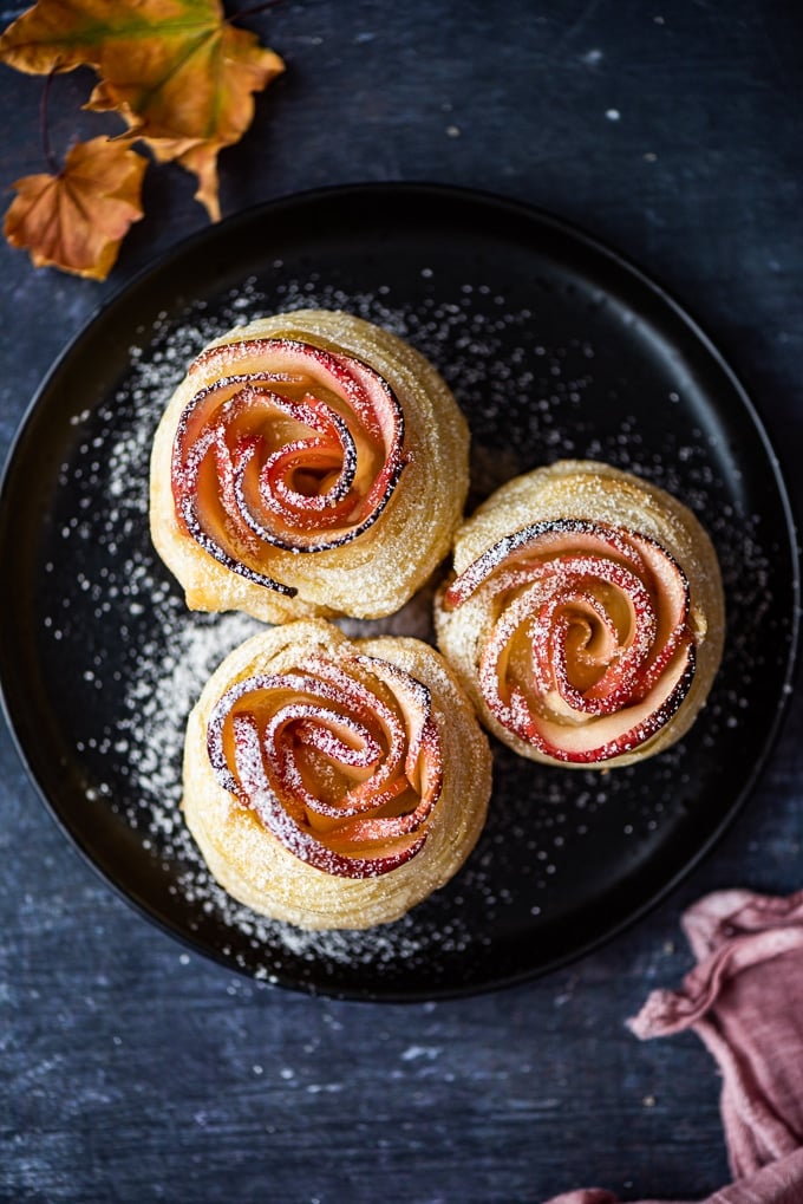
A straight line from the pastry center spiral seen at x=282, y=451 to the leaf stem seen at x=45, y=123 would be 14.8cm long.
Looking through the camera, the pastry center spiral seen at x=282, y=451 is about 39.1cm away.
In the comparison between the leaf stem seen at x=45, y=123 and the apple rose pastry seen at x=307, y=470, the closer to the camera is the apple rose pastry.
Between point x=700, y=59 and point x=222, y=744, the nearer to the camera turns out to be point x=222, y=744.
In camera coordinates, point x=599, y=572 has a depth of 39.4cm.
In camera coordinates, point x=47, y=909 has a depth of 47.2cm.
The straight-line distance between point x=222, y=744 and the apple rose pastry seen at x=307, y=470 is 7.0cm.
